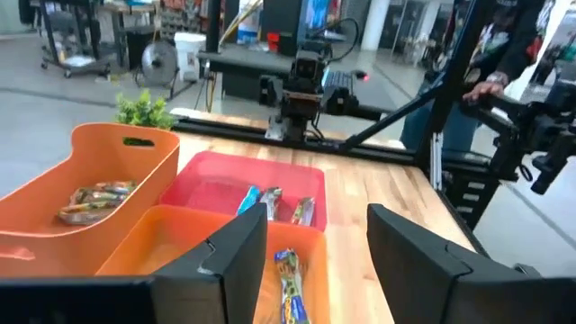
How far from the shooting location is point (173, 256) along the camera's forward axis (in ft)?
1.422

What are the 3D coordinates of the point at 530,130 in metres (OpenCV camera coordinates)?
(0.592, -0.084, 0.711)

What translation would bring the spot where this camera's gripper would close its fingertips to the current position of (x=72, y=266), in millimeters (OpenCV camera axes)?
(-251, 94, 209)

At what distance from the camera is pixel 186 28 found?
460.5cm

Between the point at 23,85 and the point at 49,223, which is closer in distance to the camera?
the point at 49,223

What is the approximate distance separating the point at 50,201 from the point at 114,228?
196mm

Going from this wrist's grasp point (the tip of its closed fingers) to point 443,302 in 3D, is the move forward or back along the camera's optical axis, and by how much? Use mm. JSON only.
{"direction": "back", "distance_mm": 49}

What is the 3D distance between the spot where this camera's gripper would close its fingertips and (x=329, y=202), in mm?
508

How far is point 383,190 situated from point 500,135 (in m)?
0.374

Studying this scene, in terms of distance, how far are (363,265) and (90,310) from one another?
466 mm

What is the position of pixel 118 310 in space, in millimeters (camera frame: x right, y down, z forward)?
(-21, 18, 35)

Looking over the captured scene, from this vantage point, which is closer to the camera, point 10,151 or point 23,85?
point 10,151

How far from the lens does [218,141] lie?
0.793 metres

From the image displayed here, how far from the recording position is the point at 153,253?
429mm

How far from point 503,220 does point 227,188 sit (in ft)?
7.006

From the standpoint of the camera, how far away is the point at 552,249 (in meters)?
1.773

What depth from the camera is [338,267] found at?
0.449m

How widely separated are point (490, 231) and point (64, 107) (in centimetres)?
361.6

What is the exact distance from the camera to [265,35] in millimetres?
1345

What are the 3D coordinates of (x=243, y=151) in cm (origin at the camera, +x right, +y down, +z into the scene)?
(-12.3, -3.4, 75.9)

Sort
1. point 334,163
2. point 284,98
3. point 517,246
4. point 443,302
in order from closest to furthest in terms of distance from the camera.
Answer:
point 443,302
point 284,98
point 334,163
point 517,246

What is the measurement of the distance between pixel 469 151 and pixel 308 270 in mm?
699

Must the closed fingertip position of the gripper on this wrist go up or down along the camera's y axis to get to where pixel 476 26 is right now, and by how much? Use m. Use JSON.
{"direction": "up", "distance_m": 0.318}

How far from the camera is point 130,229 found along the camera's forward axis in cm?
37.0

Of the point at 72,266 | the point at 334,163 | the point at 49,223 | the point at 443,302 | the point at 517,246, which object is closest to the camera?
the point at 443,302

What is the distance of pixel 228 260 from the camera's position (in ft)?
0.210

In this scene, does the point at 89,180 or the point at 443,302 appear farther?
the point at 89,180
